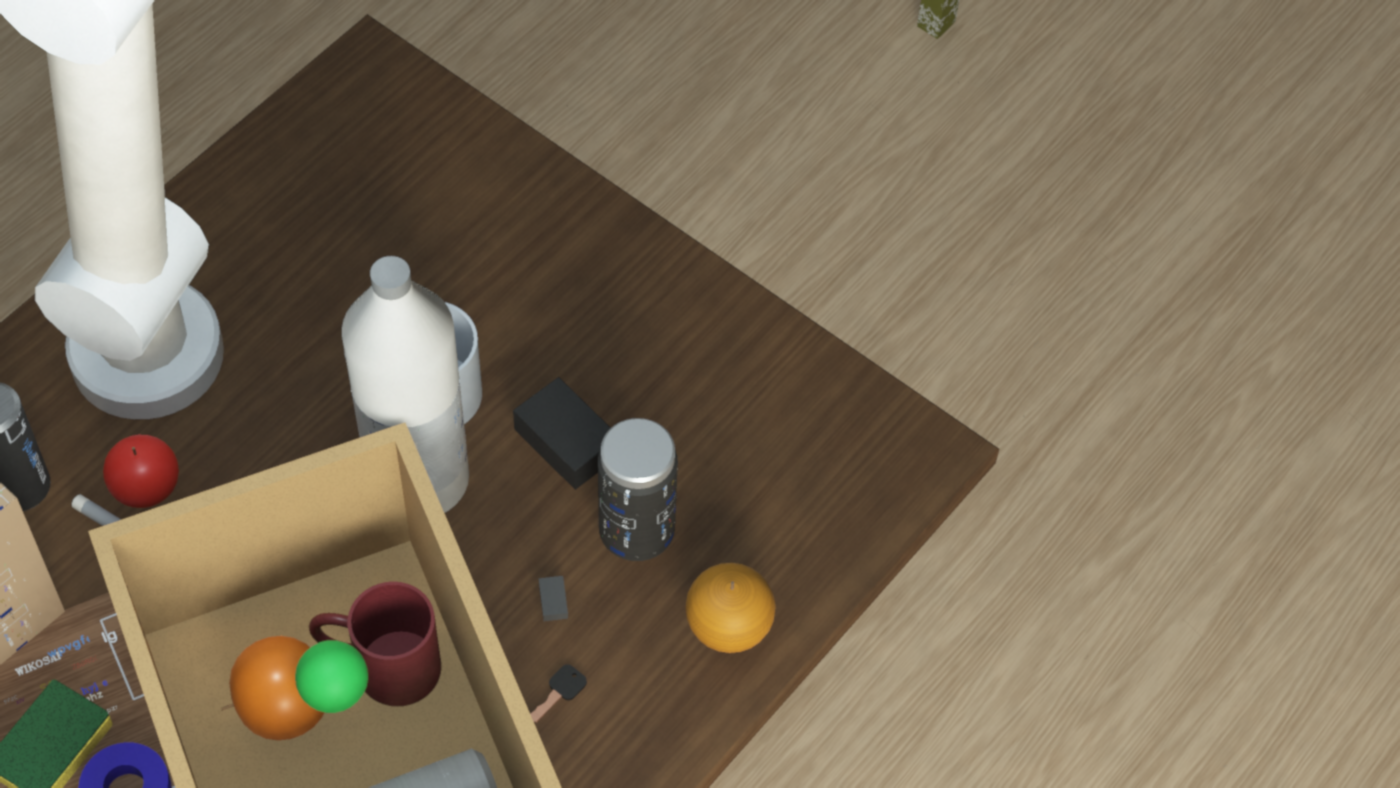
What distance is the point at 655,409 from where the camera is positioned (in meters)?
2.172

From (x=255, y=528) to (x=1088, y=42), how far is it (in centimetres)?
176.1

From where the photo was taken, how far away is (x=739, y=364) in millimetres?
2200

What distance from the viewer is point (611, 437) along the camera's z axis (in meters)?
1.994

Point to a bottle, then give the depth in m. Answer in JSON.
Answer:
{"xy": [408, 372], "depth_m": 1.908}

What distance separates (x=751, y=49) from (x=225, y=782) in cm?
164.5

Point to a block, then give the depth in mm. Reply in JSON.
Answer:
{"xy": [553, 598], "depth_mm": 2059}

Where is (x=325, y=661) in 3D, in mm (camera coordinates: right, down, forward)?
(-290, 207, 1899)

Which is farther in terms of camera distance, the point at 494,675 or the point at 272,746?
the point at 272,746

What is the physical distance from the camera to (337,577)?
207.1 centimetres

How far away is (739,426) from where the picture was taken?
2166 millimetres

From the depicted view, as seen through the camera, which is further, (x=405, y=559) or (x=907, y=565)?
(x=907, y=565)

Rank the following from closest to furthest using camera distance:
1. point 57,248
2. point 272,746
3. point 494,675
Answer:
point 494,675 → point 272,746 → point 57,248

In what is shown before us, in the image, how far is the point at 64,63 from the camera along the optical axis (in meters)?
1.758

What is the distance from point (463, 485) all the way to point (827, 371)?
1.132ft

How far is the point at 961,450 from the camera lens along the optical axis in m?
2.159

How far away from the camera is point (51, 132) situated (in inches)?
127.43

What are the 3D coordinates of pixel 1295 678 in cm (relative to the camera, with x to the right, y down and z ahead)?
(69.8, 33.3, 286.8)

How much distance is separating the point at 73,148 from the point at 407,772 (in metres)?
0.561
